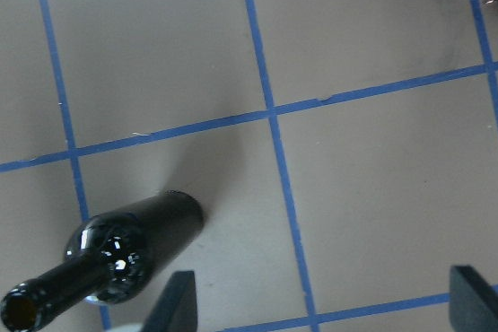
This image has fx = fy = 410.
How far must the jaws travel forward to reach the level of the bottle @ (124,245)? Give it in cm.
15.6
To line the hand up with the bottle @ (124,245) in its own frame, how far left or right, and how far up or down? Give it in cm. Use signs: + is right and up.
(-14.0, -5.0)
